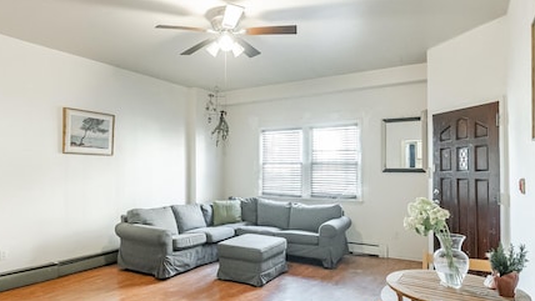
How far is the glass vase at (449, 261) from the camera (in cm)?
213.5
